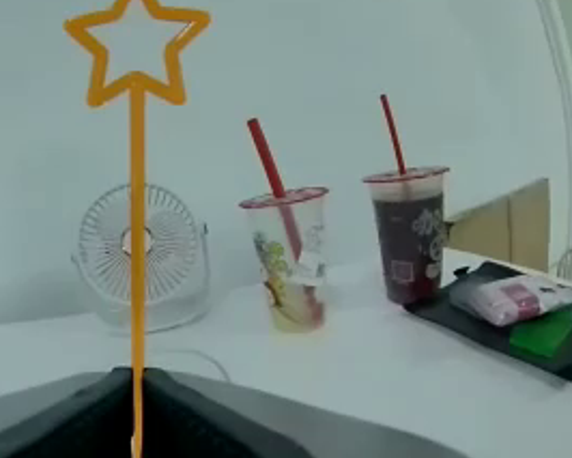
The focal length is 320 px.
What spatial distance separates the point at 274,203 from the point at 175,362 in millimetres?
186

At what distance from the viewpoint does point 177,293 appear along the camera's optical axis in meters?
0.363

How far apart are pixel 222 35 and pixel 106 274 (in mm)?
466

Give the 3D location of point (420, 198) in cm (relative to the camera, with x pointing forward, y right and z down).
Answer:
(34.3, 13.4, -2.8)

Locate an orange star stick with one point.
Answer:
[136, 224]

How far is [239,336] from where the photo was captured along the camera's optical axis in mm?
352

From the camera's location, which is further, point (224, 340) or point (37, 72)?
point (37, 72)

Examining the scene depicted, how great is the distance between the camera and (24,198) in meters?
0.415

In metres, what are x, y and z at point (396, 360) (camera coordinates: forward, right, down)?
(0.292, 0.100, 0.110)

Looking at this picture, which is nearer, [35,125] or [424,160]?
[35,125]

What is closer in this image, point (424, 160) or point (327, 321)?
point (327, 321)

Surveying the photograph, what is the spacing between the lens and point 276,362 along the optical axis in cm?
30.5

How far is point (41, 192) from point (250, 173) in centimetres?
37.3

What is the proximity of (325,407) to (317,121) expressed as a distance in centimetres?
52.3

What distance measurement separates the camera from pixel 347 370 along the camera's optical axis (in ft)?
0.937

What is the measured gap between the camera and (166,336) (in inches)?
13.92

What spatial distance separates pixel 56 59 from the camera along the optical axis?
0.404 m

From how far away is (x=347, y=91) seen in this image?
2.187 feet
